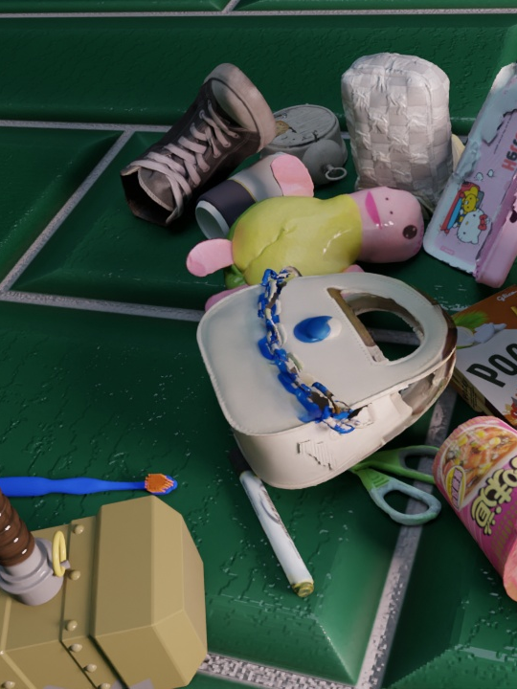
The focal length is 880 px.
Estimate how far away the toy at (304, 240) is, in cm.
84.9
